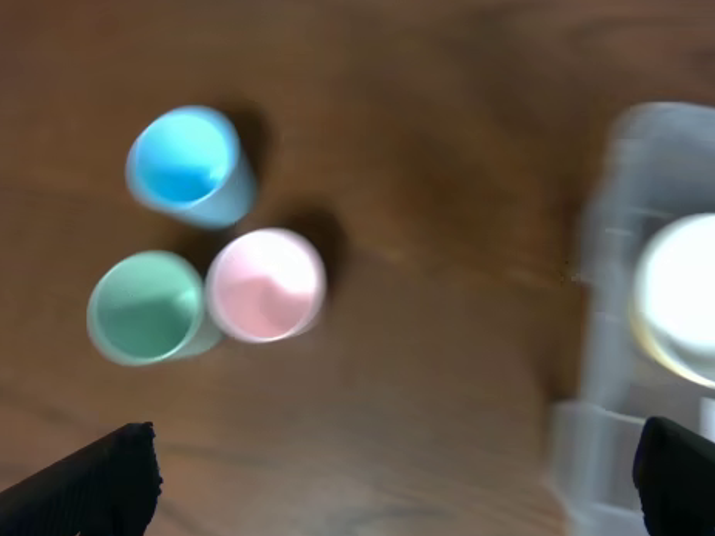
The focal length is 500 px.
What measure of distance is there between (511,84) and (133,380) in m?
0.427

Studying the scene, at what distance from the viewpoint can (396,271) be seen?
1.414 feet

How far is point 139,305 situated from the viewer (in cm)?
39.4

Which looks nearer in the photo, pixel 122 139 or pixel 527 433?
pixel 527 433

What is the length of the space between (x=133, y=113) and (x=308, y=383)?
0.308 meters

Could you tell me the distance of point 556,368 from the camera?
0.398 m

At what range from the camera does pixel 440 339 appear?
414 mm

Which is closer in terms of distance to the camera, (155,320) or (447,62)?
(155,320)

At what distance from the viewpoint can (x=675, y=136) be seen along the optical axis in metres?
0.311

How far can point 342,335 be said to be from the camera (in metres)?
0.423

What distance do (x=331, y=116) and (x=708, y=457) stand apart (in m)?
0.440

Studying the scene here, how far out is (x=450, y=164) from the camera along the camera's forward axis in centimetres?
44.8

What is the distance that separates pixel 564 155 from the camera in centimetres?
43.8

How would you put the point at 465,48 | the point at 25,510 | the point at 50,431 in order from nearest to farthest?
1. the point at 25,510
2. the point at 50,431
3. the point at 465,48

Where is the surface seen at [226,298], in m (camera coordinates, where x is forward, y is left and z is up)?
(0.370, 0.095, -0.022)

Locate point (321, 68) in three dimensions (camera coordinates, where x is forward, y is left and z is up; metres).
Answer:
(0.483, 0.034, 0.191)

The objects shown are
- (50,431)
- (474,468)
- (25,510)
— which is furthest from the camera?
(50,431)

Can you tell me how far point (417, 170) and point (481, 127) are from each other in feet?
0.235

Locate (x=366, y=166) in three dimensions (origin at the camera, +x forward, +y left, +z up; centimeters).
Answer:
(45.6, -0.9, 9.2)

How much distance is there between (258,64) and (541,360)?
0.378 metres

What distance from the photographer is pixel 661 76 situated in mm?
445

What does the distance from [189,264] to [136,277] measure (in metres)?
0.073

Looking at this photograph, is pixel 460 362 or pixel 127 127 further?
pixel 127 127
